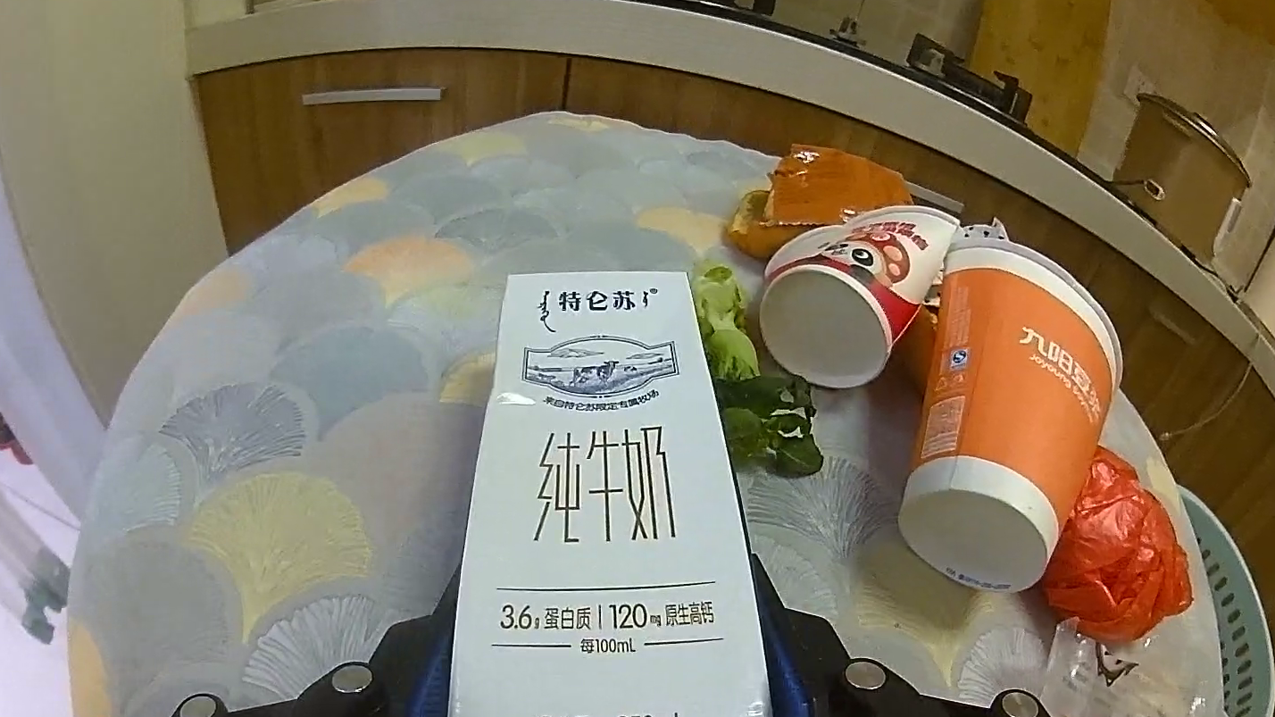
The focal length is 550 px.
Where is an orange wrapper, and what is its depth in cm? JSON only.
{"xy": [827, 193], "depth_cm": 23.7}
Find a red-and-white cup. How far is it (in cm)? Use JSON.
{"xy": [845, 304], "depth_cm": 16.8}
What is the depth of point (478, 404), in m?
0.173
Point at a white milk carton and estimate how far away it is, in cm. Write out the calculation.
Location: (604, 523)
Edge pixels: (467, 528), (745, 528)
Apparent span = 745 - 467 = 278 px
Physical span: about 5.2 cm
Distance from the camera = focal length * physical span / apparent span = 550 * 5.2 / 278 = 10.3 cm
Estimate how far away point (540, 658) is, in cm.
8.4
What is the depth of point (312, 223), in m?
0.233
